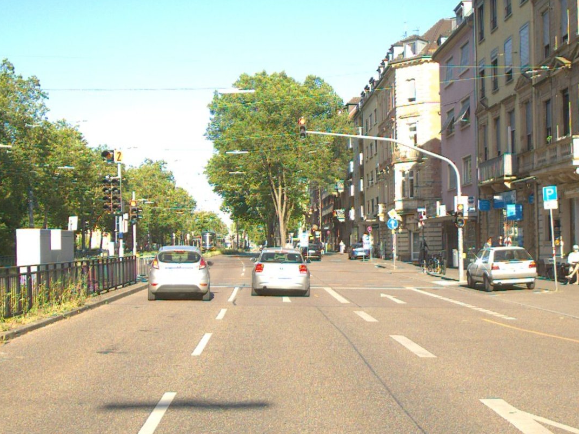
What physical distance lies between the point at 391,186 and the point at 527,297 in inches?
2085

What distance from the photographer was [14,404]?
8.32 meters

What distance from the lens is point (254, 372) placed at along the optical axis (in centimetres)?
1056

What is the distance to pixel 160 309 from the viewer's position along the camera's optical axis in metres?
20.3

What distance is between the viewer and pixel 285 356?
39.1ft

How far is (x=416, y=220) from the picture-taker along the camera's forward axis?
71.0 metres

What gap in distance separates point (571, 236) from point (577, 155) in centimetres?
491

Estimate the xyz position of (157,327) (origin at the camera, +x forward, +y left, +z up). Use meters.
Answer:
(15.90, 2.41, -1.92)

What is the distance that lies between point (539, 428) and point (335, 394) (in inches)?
90.5

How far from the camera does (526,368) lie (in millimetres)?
11022

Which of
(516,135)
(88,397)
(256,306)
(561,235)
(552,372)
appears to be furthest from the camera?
(516,135)

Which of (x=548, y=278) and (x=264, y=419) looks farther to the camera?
(x=548, y=278)

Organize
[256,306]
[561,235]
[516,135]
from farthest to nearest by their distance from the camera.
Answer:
[516,135] → [561,235] → [256,306]

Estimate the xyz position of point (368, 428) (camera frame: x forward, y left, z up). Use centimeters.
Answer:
(734, -67, -171)

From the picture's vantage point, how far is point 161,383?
9700 mm

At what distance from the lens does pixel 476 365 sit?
11302 millimetres

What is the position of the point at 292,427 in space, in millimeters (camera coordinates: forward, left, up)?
(7343, -25, -1699)

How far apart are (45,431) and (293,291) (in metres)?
21.4

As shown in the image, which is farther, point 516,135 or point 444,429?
point 516,135

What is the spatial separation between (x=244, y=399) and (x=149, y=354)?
3.71 metres

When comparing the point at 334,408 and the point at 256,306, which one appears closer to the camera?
the point at 334,408

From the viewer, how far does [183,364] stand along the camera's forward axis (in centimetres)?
1112

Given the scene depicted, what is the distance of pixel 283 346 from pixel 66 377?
13.3 ft
